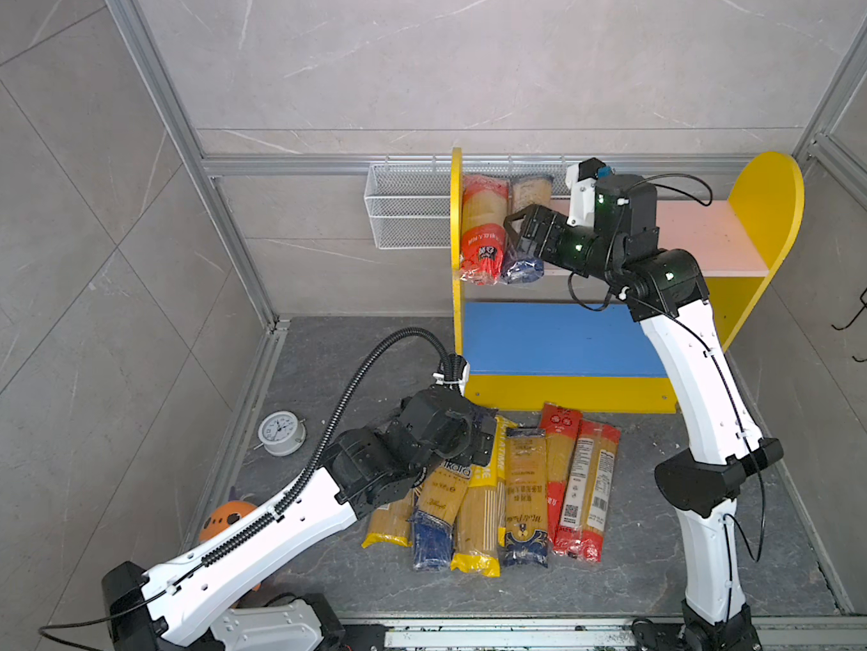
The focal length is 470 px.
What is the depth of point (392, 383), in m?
1.096
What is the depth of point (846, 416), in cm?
84.4
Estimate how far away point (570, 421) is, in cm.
99.0
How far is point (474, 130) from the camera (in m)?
0.893
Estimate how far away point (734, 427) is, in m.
0.510
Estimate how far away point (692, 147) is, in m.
0.924
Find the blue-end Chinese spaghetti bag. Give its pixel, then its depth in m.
(527, 463), 0.919 m
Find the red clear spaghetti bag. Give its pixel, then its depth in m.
(485, 200), 0.802 m
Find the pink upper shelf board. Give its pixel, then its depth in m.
(714, 231), 0.799 m
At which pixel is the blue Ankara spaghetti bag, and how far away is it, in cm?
(445, 486), 84.7 cm
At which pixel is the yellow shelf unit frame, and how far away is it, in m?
(781, 194), 0.674 m
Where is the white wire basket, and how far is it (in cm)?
(395, 193), 99.9 cm
